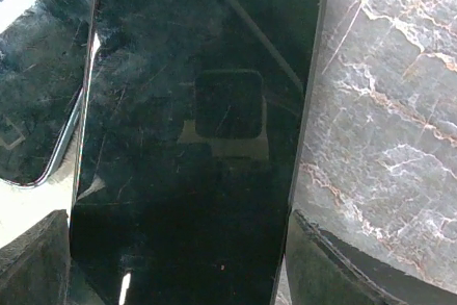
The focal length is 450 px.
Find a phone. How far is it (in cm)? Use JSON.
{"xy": [207, 13], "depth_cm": 13.8}
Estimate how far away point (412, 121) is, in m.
0.158
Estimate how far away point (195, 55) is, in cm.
14.0
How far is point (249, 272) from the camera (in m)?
0.092
